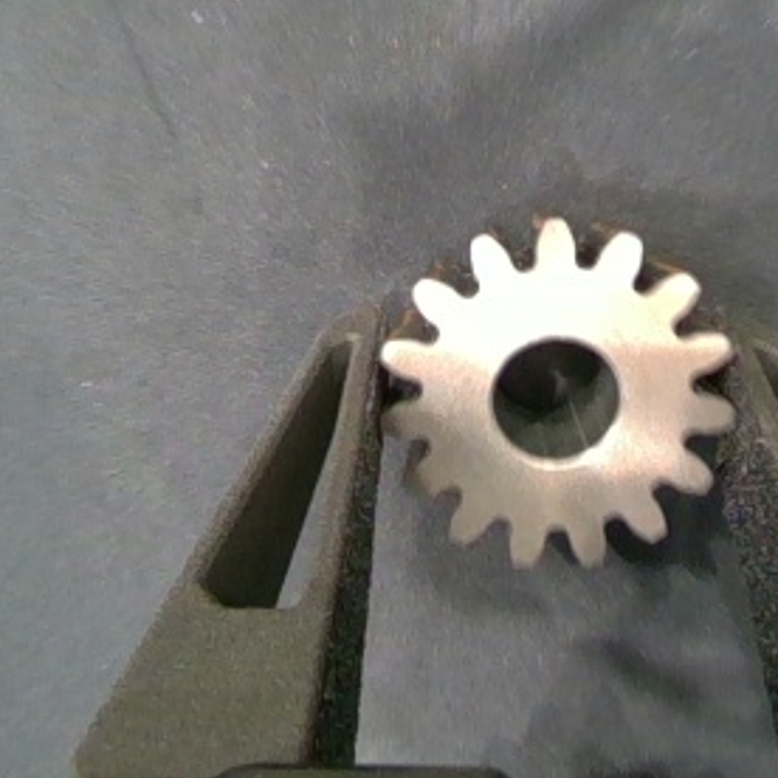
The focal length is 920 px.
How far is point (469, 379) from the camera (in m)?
0.11
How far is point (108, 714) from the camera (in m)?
0.07
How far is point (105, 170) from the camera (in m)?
0.13
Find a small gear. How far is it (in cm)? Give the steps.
Pixel: (559, 410)
Edges: (474, 240), (648, 540)
Size in the image = √((648 − 474)² + (540 − 240)²) = 347 px
Physical size ≈ 4.4 cm
Distance = focal length × physical size / size in the image = 920 × 4.4 / 347 = 11.7 cm
